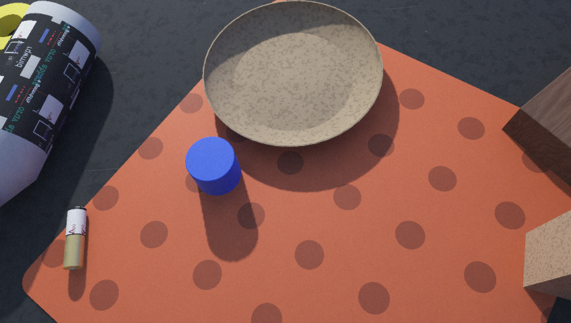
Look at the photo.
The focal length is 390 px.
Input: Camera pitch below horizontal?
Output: 65°
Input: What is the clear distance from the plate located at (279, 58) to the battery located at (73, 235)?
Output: 14 cm
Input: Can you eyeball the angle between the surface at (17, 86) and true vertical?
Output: 63°
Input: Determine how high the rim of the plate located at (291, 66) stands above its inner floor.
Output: 2 cm
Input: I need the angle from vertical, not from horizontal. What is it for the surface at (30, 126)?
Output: 27°
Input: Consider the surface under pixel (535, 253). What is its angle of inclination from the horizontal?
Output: 90°
